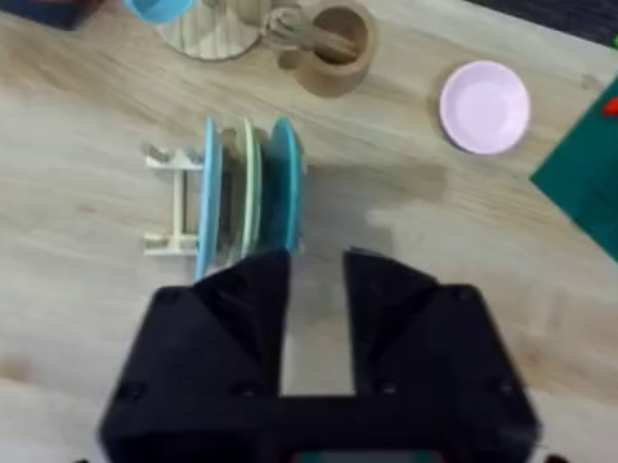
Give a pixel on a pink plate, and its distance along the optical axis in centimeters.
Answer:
[484, 106], 40.0 centimeters

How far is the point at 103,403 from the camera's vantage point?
1.246ft

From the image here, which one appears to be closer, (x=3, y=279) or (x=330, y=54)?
(x=330, y=54)

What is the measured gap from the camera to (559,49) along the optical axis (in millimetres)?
415

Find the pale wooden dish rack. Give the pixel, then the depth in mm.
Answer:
(179,203), 374 mm

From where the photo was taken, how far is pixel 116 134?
0.380 metres

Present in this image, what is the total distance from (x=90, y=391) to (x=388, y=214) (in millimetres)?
282

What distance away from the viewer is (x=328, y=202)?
0.396 m

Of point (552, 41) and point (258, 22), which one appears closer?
point (258, 22)

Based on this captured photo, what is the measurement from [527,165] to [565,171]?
3.5cm

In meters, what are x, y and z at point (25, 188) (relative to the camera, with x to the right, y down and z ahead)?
(-0.225, -0.034, 0.374)

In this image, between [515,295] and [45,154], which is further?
[515,295]

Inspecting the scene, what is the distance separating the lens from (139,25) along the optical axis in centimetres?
38.2

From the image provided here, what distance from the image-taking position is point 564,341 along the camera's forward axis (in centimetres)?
41.7

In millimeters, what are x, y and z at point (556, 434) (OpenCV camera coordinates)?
(219, 179, 416)

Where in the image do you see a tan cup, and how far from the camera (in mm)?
(332, 45), 341 mm

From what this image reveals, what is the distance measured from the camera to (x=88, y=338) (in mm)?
379

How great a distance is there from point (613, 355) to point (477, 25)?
318 millimetres

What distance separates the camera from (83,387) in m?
0.379

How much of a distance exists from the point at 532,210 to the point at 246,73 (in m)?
0.274
